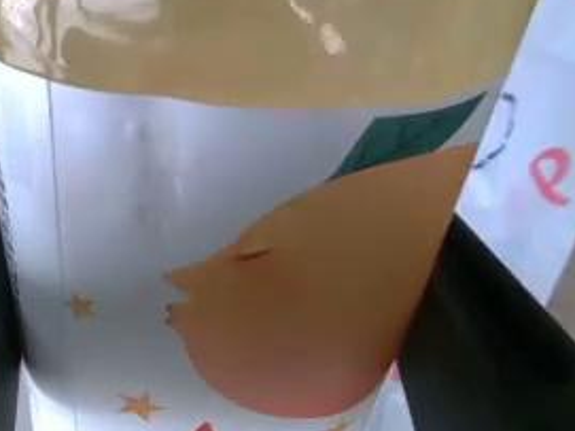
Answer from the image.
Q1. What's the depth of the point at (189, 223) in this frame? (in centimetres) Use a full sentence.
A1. The photo places the point at (189, 223) at a depth of 7.3 centimeters.

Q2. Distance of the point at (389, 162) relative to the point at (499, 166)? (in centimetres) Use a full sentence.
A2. The point at (499, 166) and the point at (389, 162) are 17.7 centimeters apart.

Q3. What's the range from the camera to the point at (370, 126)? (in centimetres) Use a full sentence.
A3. Judging by eye, the point at (370, 126) is 7.0 centimeters from the camera.

